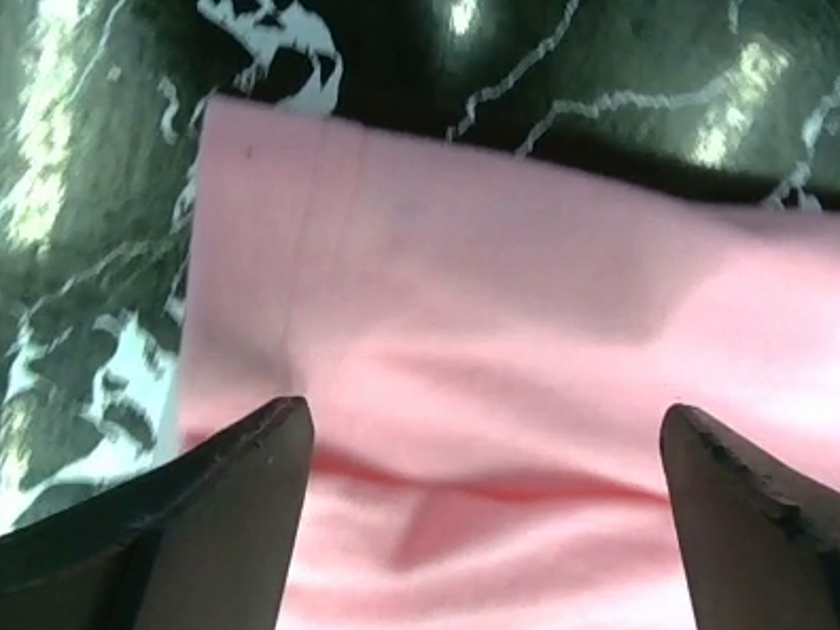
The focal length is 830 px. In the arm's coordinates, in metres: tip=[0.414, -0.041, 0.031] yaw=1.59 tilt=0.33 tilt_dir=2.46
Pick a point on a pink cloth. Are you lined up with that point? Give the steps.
Pink cloth: at (488, 321)
Spot straight below the gripper: (470, 372)
Error right in the picture: about 0.003 m
Error up in the picture: about 0.012 m
Picture right, in the arm's axes = (cos(yaw), sin(yaw)) = (cos(1.59), sin(1.59)) = (-0.019, 1.000)
Picture up, in the arm's axes = (-sin(yaw), cos(yaw)) = (-1.000, -0.019)
Move = error right * picture right + error up * picture up = 0.003 * (-0.019, 1.000) + 0.012 * (-1.000, -0.019) = (-0.012, 0.003) m
Target = tip + move = (0.414, -0.041) + (-0.012, 0.003) = (0.402, -0.038) m
Distance to move = sqrt((-0.012)^2 + 0.003^2) = 0.012 m
Lined up (within 0.02 m)? 0.012 < 0.02, so yes
